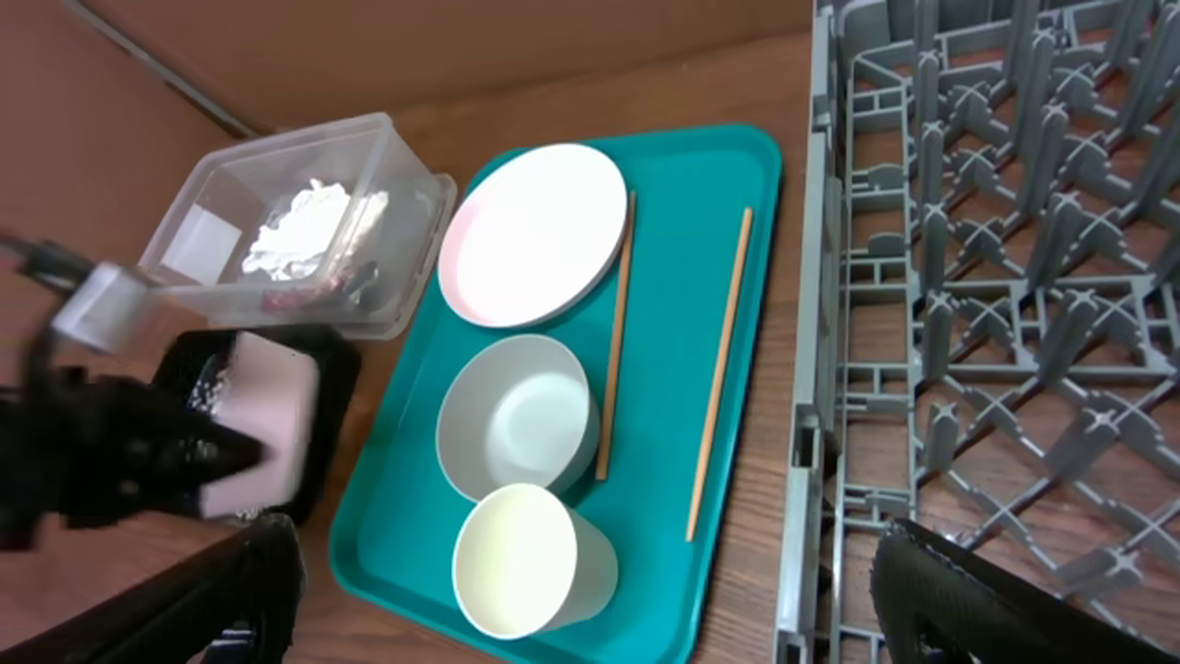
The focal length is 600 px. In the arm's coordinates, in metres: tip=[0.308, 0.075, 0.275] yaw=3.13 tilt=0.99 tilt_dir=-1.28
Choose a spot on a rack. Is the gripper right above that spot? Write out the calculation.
Rack: at (998, 277)
Where the gripper would land: (769, 613)
Error right in the picture ≈ 0.140 m
Error up in the picture ≈ 0.180 m
Picture right, in the arm's axes = (cos(yaw), sin(yaw)) = (cos(3.13), sin(3.13)) = (-1.000, 0.012)
Picture up, in the arm's axes = (-sin(yaw), cos(yaw)) = (-0.012, -1.000)
Move = error right · picture right + error up · picture up = 0.140 · (-1.000, 0.012) + 0.180 · (-0.012, -1.000) = (-0.142, -0.178) m
Goal = tip + move = (0.308, 0.075) + (-0.142, -0.178) = (0.166, -0.103) m
Distance to move = √((-0.142)² + (-0.178)²) = 0.228 m
Lined up (within 0.02 m)? 0.228 ≥ 0.02, so no
